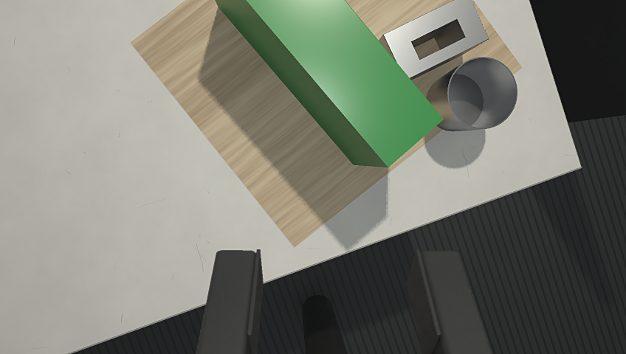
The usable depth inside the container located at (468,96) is 2 inches.
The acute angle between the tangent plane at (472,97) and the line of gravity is 90 degrees.
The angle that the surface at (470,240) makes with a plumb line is 90 degrees.
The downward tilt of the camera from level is 86 degrees.
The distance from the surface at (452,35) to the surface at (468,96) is 3 inches.
